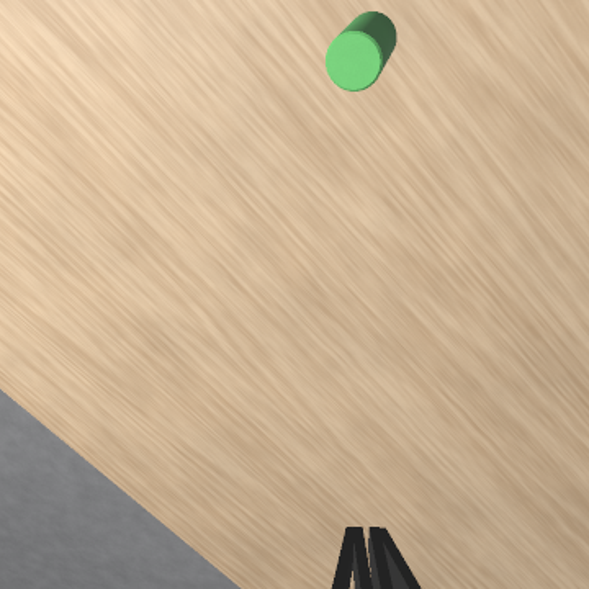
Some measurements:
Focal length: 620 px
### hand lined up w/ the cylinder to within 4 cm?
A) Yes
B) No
B

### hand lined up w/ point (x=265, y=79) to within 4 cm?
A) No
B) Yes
A

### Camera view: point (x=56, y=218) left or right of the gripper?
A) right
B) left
B

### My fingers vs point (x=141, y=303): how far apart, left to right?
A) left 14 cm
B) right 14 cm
A

